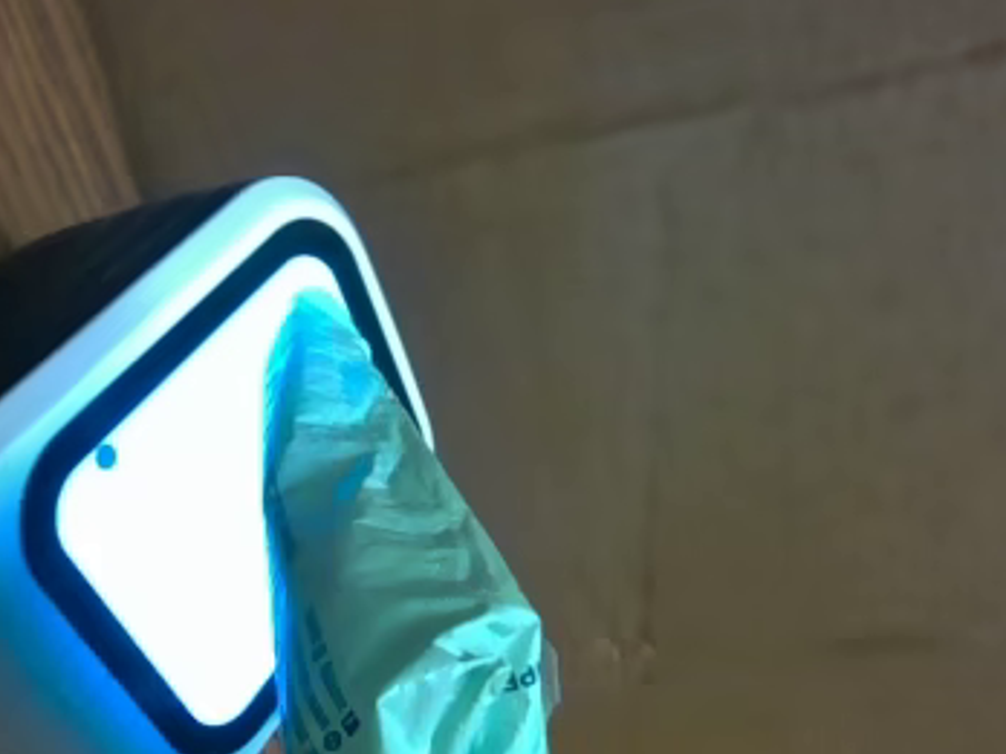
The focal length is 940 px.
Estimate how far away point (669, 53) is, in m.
0.21
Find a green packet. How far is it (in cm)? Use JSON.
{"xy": [414, 657], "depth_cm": 9.0}
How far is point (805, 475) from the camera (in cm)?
23.9
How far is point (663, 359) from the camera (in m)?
0.24
